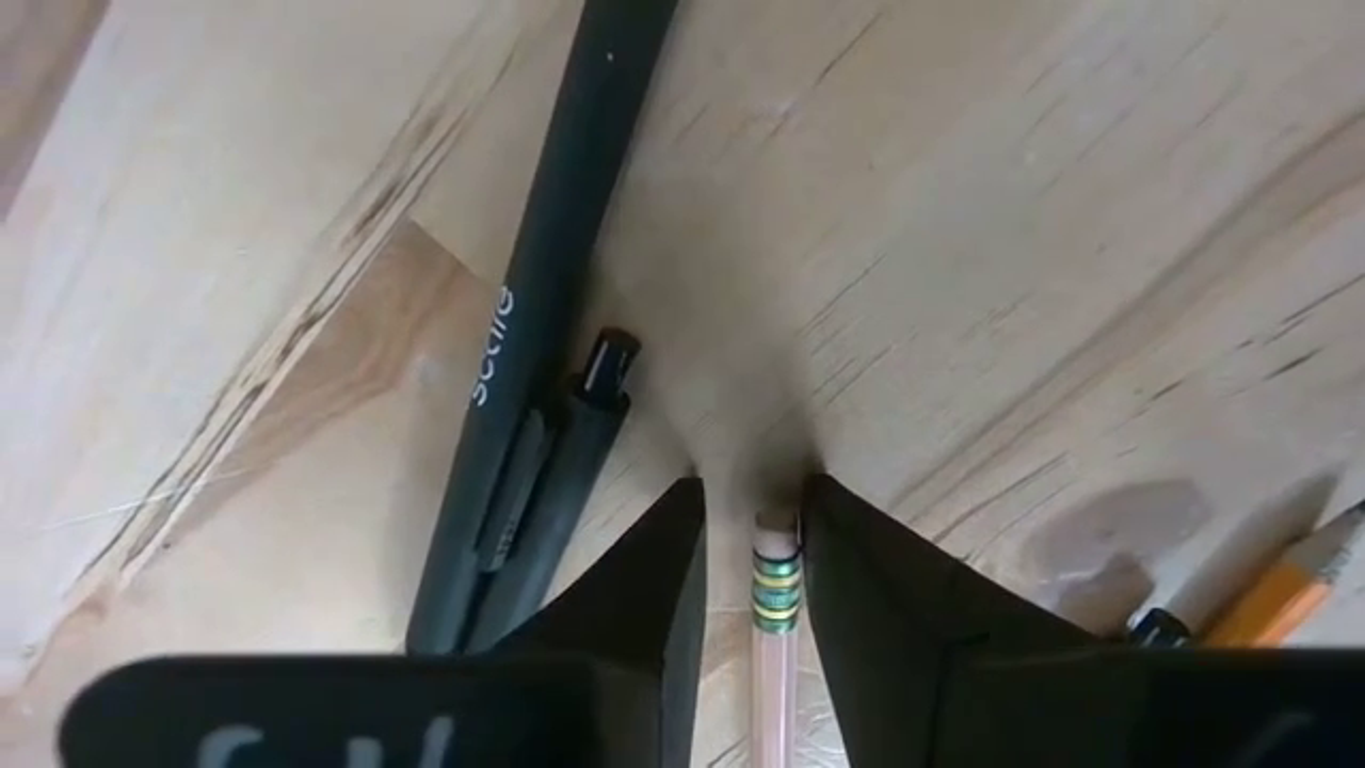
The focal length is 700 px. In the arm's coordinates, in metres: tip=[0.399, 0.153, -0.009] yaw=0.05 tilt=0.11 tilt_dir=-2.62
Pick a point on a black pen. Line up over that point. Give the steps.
Black pen: at (542, 419)
Going straight down, the gripper lands at: (763, 505)
Error right in the image ≈ -0.030 m
Error up in the image ≈ 0.019 m
Image right, in the arm's axes = (cos(yaw), sin(yaw)) = (cos(0.05), sin(0.05)) = (0.999, 0.050)
Image up, in the arm's axes = (-sin(yaw), cos(yaw)) = (-0.050, 0.999)
Move = error right · image right + error up · image up = -0.030 · (0.999, 0.050) + 0.019 · (-0.050, 0.999) = (-0.031, 0.017) m
Goal = tip + move = (0.399, 0.153) + (-0.031, 0.017) = (0.368, 0.170) m
Distance to move = √((-0.031)² + 0.017²) = 0.035 m
Lined up before moving (within 0.02 m)? 0.035 ≥ 0.02, so no
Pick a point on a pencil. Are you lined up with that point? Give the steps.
Pencil: at (1272, 609)
Going straight down, the gripper lands at: (763, 505)
Error right in the image ≈ 0.078 m
Error up in the image ≈ -0.013 m
Image right, in the arm's axes = (cos(yaw), sin(yaw)) = (cos(0.05), sin(0.05)) = (0.999, 0.050)
Image up, in the arm's axes = (-sin(yaw), cos(yaw)) = (-0.050, 0.999)
Move = error right · image right + error up · image up = 0.078 · (0.999, 0.050) + (-0.013) · (-0.050, 0.999) = (0.079, -0.009) m
Goal = tip + move = (0.399, 0.153) + (0.079, -0.009) = (0.478, 0.144) m
Distance to move = √(0.079² + (-0.009)²) = 0.080 m
Lined up (within 0.02 m)? 0.080 ≥ 0.02, so no
